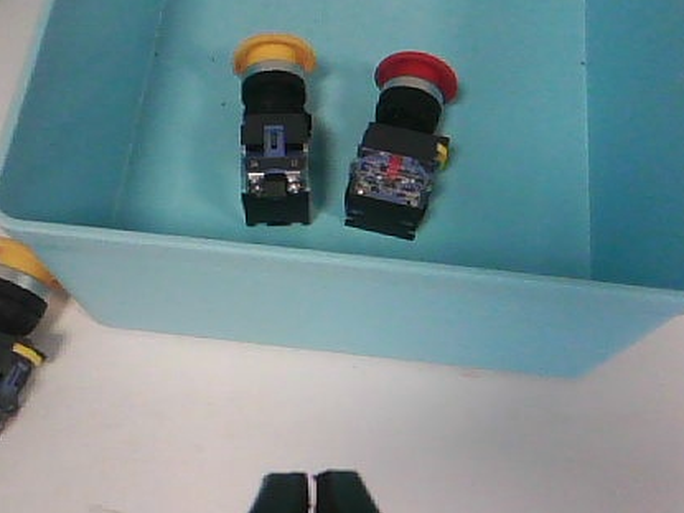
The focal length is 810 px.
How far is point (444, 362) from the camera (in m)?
0.356
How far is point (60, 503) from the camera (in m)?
0.331
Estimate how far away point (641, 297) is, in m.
0.258
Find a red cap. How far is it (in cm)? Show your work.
Pixel: (429, 66)
Edge pixels: (380, 64), (457, 81)
Apparent span = √((457 - 380)² + (81 - 64)²) = 79 px
True span ≈ 3.7 cm
Distance from the camera = focal length · true span / apparent span = 810 · 3.7 / 79 = 37.9 cm
